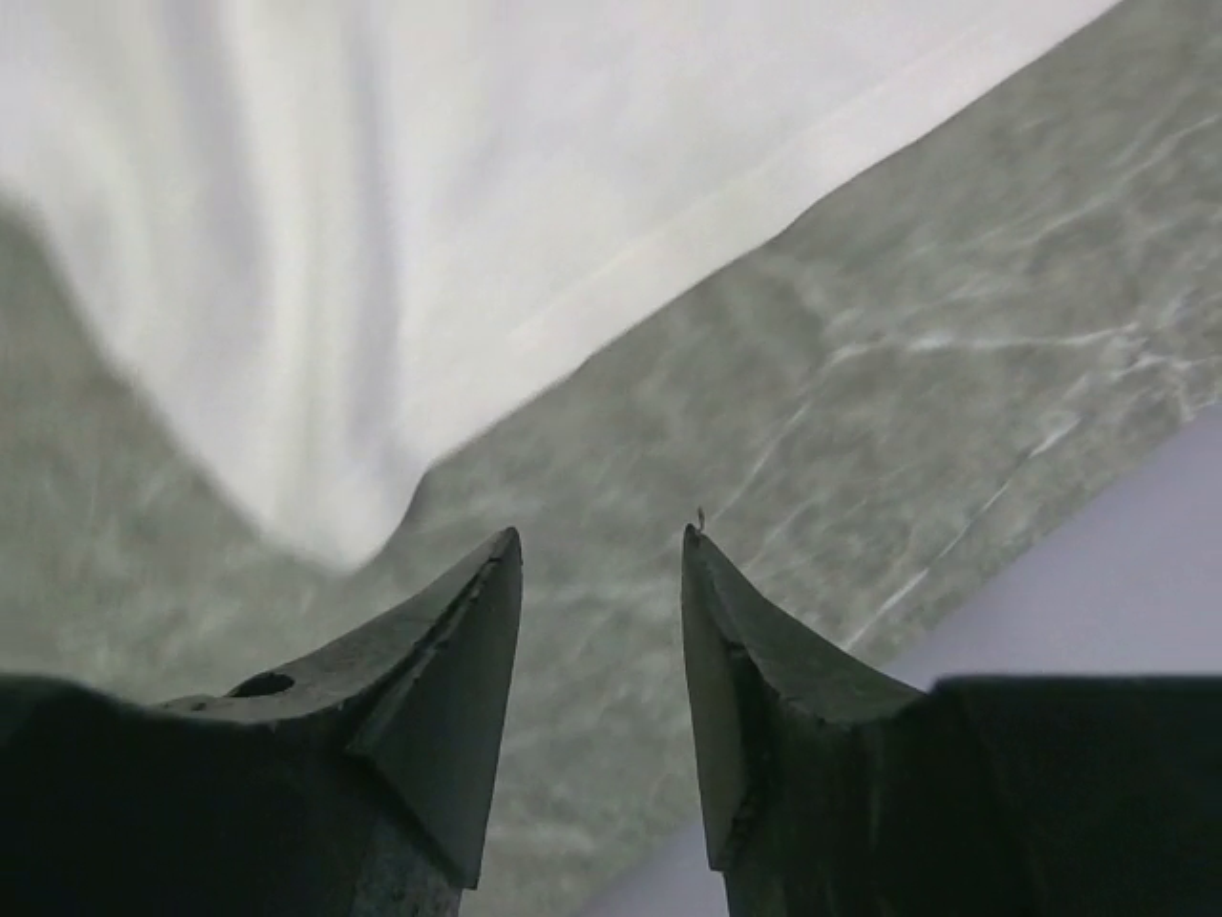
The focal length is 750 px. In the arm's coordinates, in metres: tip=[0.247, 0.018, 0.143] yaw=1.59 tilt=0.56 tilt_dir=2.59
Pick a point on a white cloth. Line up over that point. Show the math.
White cloth: at (340, 224)
Going straight down, the gripper lands at: (491, 357)
Offset right in the image ≈ -0.044 m
Offset up in the image ≈ 0.049 m
Image right, in the arm's axes = (cos(yaw), sin(yaw)) = (cos(1.59), sin(1.59)) = (-0.019, 1.000)
Image up, in the arm's axes = (-sin(yaw), cos(yaw)) = (-1.000, -0.019)
Move = offset right × image right + offset up × image up = -0.044 × (-0.019, 1.000) + 0.049 × (-1.000, -0.019) = (-0.048, -0.045) m
Goal = tip + move = (0.247, 0.018) + (-0.048, -0.045) = (0.199, -0.027) m
Length of the move = √((-0.048)² + (-0.045)²) = 0.066 m
Lined up before moving (within 0.02 m)? 0.066 ≥ 0.02, so no
